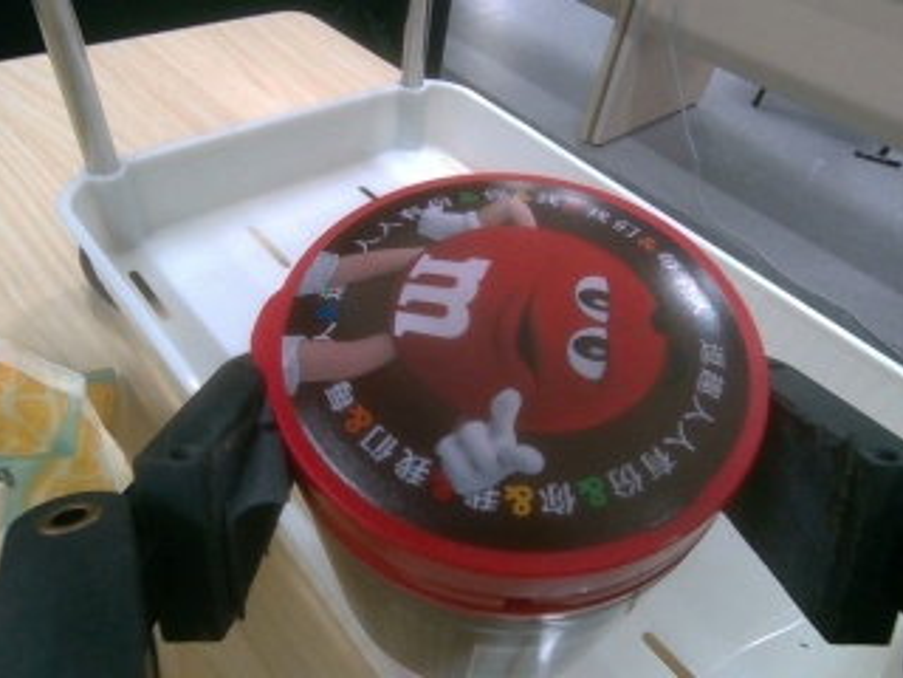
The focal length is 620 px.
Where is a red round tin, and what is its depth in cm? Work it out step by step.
Pixel: (509, 351)
Edge pixels: (299, 472), (745, 312)
Apparent size = √((745 − 299)² + (472 − 312)²) = 474 px
Physical size ≈ 6.5 cm
Distance from the camera = focal length × physical size ÷ apparent size = 620 × 6.5 ÷ 474 = 8.5 cm
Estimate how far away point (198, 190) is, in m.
0.28
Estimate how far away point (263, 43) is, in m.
0.51
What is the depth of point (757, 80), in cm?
148.2
